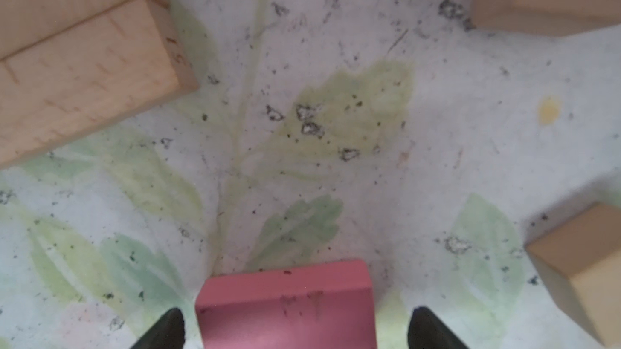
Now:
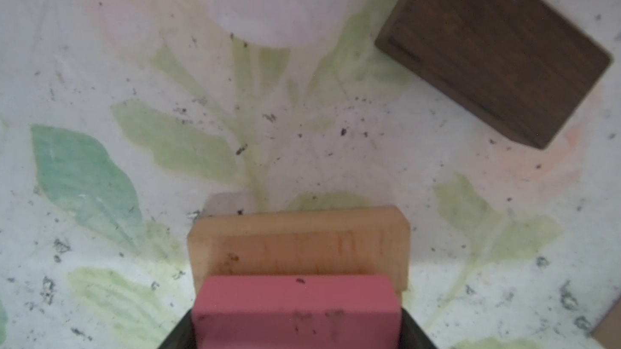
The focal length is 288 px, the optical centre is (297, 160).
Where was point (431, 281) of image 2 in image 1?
[227, 13]
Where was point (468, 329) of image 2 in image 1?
[304, 69]
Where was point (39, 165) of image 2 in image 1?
out of view
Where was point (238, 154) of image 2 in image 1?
out of view
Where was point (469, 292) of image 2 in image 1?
[281, 12]
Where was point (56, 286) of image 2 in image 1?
out of view
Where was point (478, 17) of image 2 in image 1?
out of view
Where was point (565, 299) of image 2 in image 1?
out of view
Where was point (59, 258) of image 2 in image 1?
out of view
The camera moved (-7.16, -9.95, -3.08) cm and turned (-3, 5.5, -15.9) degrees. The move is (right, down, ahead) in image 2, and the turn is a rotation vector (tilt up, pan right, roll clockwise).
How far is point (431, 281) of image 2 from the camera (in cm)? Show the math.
In image 1: (227, 13)
Lens distortion: small, but non-square pixels can throw off triangulation
Estimated depth ≈ 11.7 cm
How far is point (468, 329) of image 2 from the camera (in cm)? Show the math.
In image 1: (304, 69)
Lens distortion: small, but non-square pixels can throw off triangulation
Estimated depth ≈ 12.3 cm
